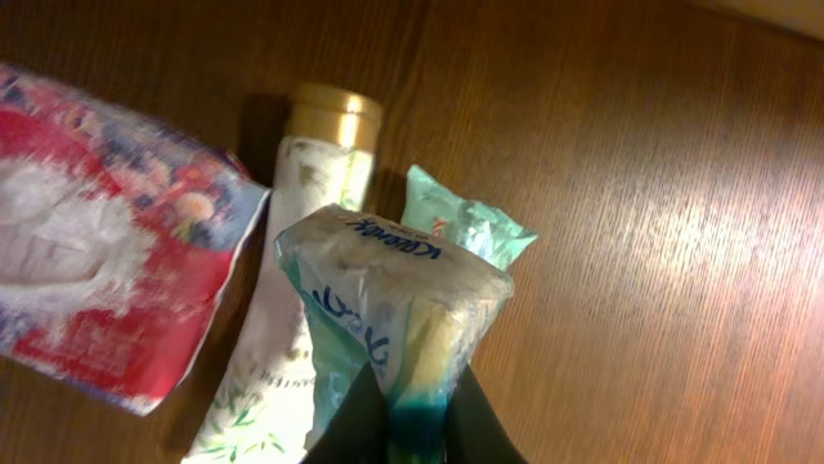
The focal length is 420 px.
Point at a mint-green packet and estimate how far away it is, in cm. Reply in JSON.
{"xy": [473, 224], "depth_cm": 22.9}
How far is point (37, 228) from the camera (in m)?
0.171
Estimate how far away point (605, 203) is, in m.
0.260
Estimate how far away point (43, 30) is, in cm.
23.0
